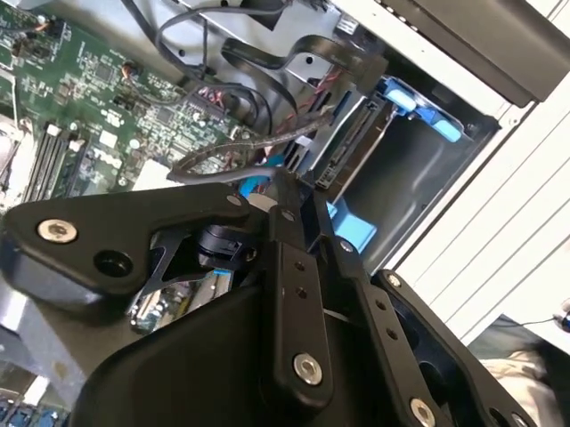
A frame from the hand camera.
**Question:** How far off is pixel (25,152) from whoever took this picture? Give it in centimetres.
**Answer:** 32.4 cm

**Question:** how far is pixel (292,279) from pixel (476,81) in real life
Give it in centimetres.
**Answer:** 14.5 cm

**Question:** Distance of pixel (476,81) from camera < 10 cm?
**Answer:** nope

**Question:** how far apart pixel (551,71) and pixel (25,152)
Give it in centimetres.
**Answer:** 40.1 cm

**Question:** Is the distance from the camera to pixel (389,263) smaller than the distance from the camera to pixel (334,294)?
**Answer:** nope

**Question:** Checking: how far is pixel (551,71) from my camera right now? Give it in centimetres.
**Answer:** 16.6 cm

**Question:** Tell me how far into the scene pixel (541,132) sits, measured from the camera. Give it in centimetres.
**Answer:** 34.6 cm

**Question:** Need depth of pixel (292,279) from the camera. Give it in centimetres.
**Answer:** 8.7 cm

